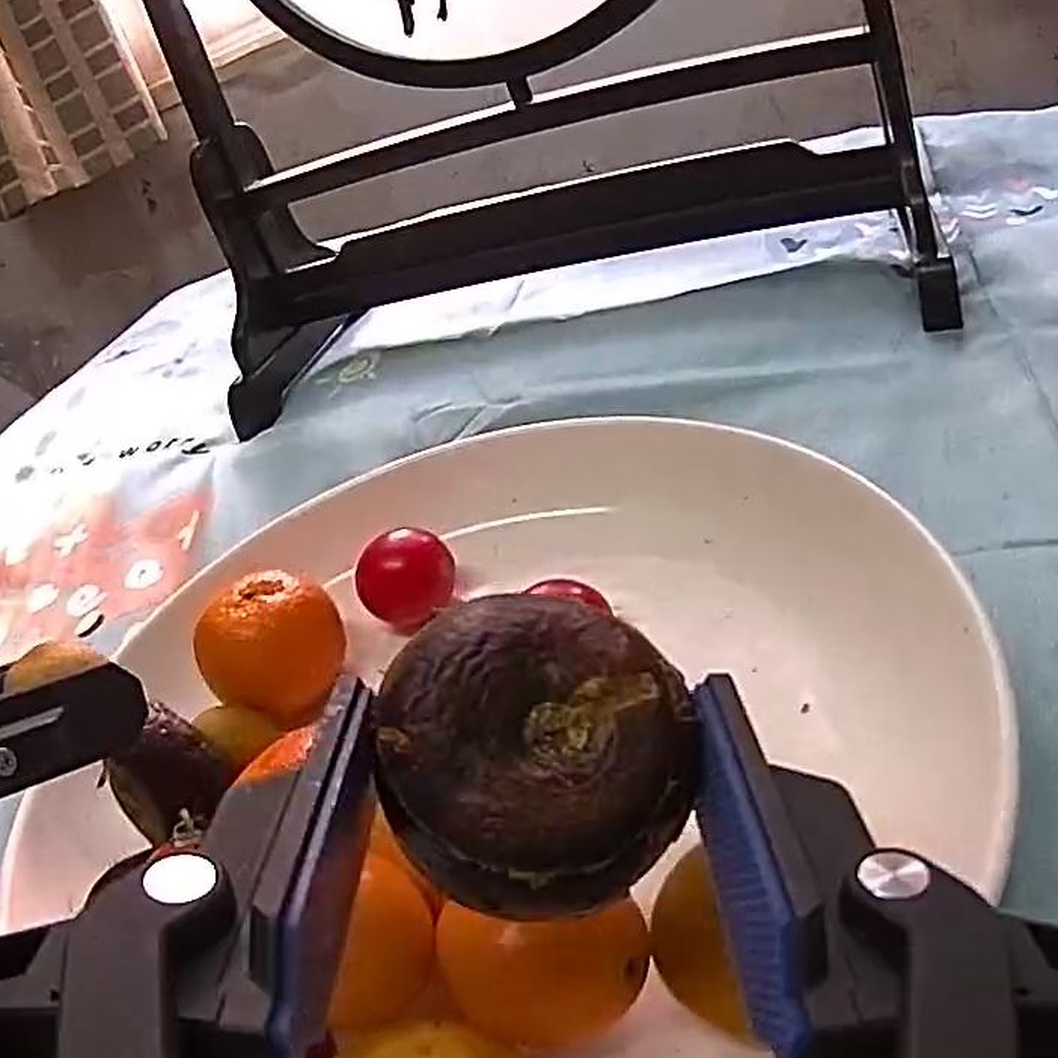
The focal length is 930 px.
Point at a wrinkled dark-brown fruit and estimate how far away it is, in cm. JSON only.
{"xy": [540, 760], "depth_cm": 10.4}
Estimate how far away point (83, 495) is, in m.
0.45
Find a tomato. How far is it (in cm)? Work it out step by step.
Pixel: (406, 568)
Edge pixels: (369, 611), (440, 540)
Apparent span = sqrt((440 - 369)^2 + (611 - 540)^2) = 100 px
Actual span: about 3.1 cm
Distance from the camera = focal length * actual span / apparent span = 930 * 3.1 / 100 = 28.8 cm
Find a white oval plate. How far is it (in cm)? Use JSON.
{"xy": [766, 562], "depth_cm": 24.9}
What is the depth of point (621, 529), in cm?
28.1
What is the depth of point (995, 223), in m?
0.40
